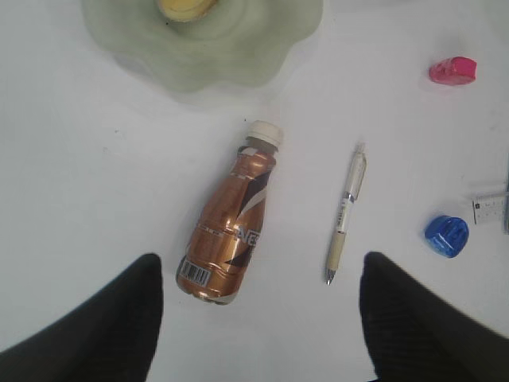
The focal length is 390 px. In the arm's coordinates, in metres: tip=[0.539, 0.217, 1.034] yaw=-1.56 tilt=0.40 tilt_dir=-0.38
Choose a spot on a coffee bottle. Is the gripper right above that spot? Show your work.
Coffee bottle: pixel (229, 219)
Where the gripper would land: (218, 215)
Error right in the image: about 0.010 m
Error up in the image: about -0.003 m
Image right, in the arm's axes = (cos(yaw), sin(yaw)) = (cos(-1.56), sin(-1.56)) = (0.011, -1.000)
Image up, in the arm's axes = (-sin(yaw), cos(yaw)) = (1.000, 0.011)
Move = error right * image right + error up * image up = 0.010 * (0.011, -1.000) + (-0.003) * (1.000, 0.011) = (-0.003, -0.010) m
New position = tip + move = (0.539, 0.217) + (-0.003, -0.010) = (0.536, 0.207) m
Length of the move = sqrt((-0.003)^2 + (-0.010)^2) = 0.010 m
Lined up (within 0.02 m)? 0.010 < 0.02, so yes
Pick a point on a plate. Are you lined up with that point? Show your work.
Plate: pixel (238, 56)
Where the gripper would land: (218, 215)
Error right in the image: about 0.022 m
Error up in the image: about 0.152 m
Image right, in the arm's axes = (cos(yaw), sin(yaw)) = (cos(-1.56), sin(-1.56)) = (0.011, -1.000)
Image up, in the arm's axes = (-sin(yaw), cos(yaw)) = (1.000, 0.011)
Move = error right * image right + error up * image up = 0.022 * (0.011, -1.000) + 0.152 * (1.000, 0.011) = (0.152, -0.020) m
New position = tip + move = (0.539, 0.217) + (0.152, -0.020) = (0.691, 0.197) m
Length of the move = sqrt(0.152^2 + (-0.020)^2) = 0.153 m
Lined up (within 0.02 m)? 0.153 >= 0.02, so no
